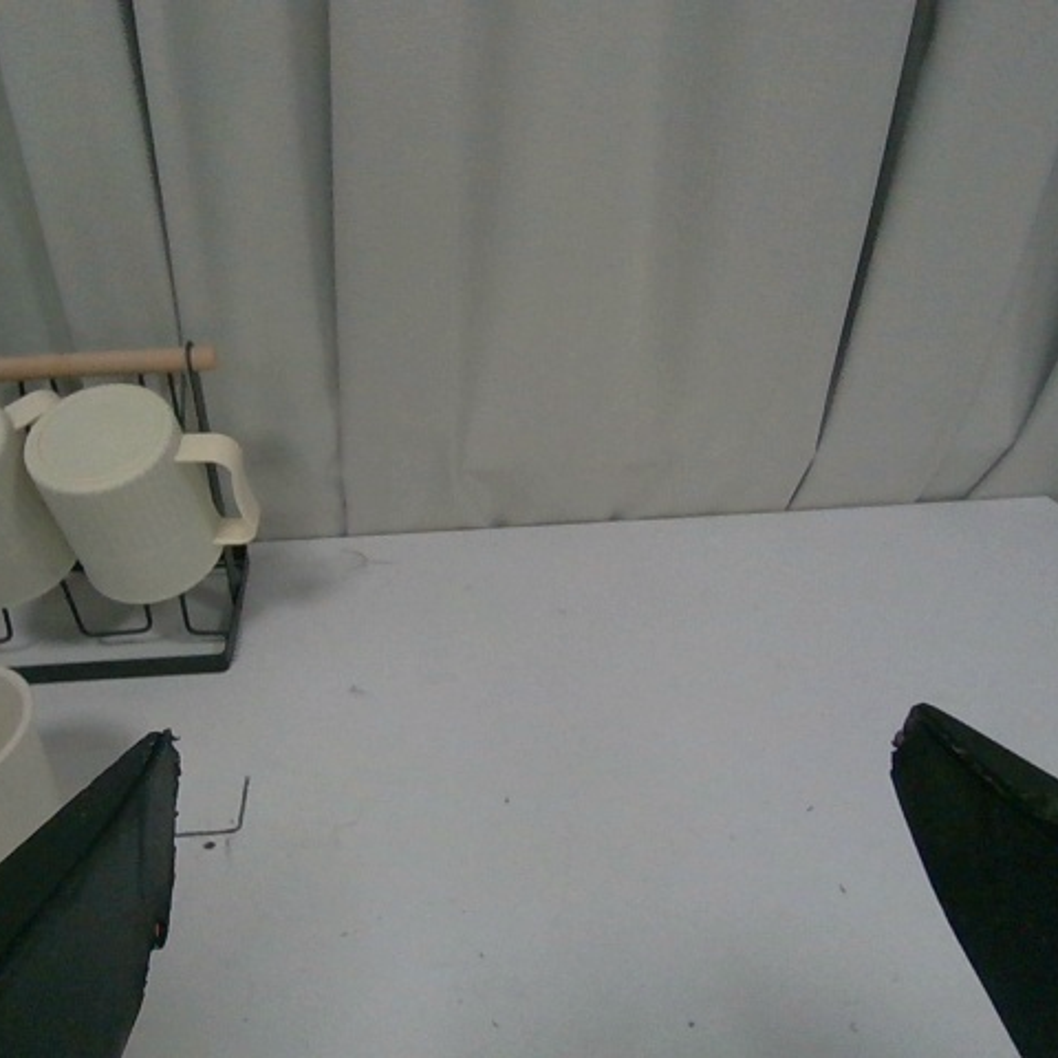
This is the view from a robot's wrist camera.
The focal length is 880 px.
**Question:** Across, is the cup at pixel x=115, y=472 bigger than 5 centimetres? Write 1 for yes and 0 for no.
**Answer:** 1

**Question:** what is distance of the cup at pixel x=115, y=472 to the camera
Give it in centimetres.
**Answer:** Relative to the camera, the cup at pixel x=115, y=472 sits at a depth of 42.2 centimetres.

